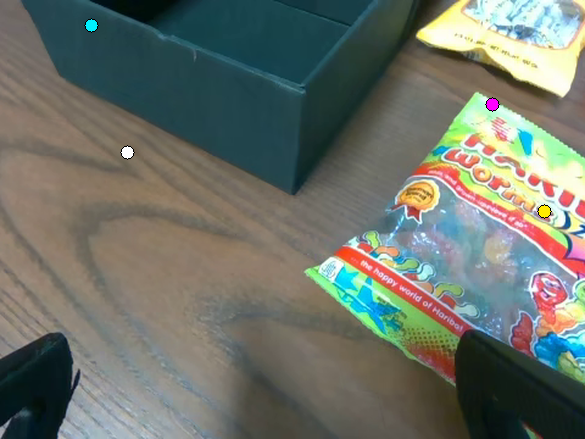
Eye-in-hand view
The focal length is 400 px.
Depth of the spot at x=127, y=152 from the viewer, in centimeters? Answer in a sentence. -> It's 25.1 centimetres away.
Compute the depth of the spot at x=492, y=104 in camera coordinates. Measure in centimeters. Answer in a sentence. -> That's 28.0 centimetres.
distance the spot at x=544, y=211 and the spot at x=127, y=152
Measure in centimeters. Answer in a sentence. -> They're about 25.0 centimetres apart.
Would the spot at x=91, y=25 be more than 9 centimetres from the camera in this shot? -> Yes
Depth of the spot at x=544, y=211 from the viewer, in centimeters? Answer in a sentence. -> Its depth is about 22.8 centimetres.
